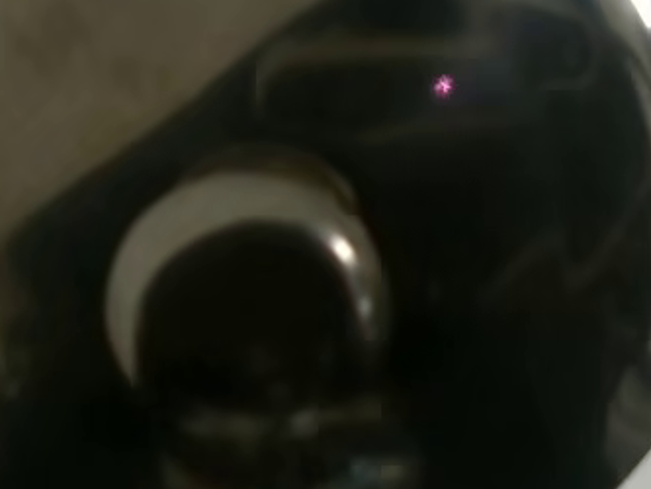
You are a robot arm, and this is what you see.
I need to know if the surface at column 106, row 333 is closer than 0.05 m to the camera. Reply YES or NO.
NO.
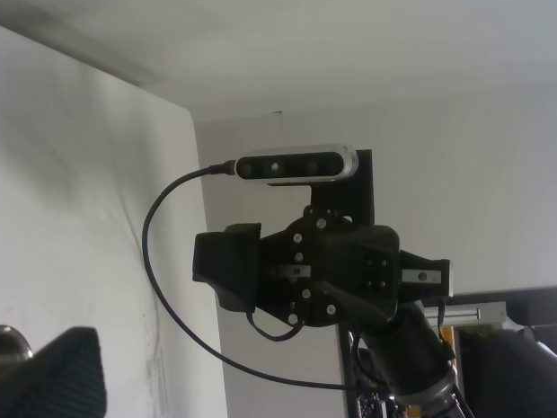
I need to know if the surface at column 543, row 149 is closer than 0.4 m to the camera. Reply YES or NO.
NO.
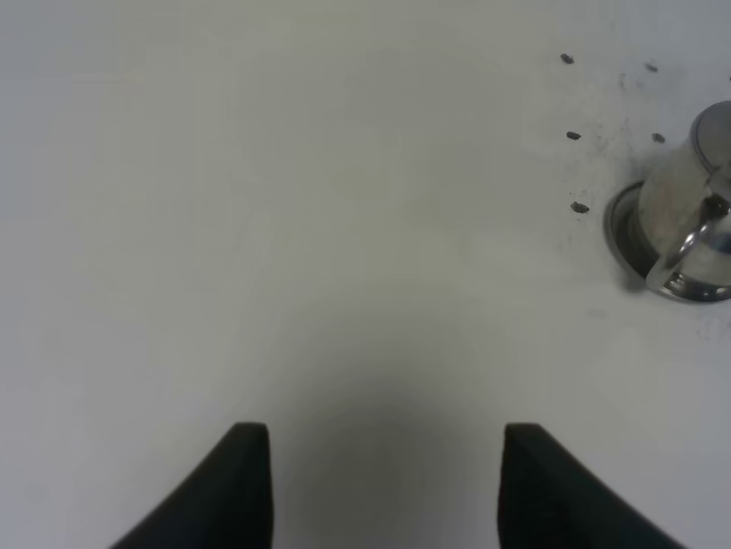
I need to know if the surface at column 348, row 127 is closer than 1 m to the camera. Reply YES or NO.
YES.
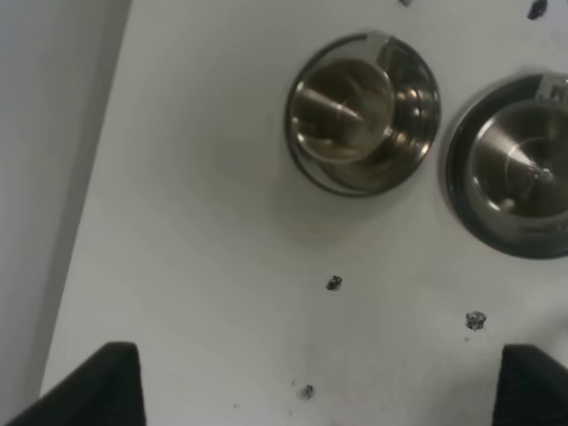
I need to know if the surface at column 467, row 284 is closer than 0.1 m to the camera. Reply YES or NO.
NO.
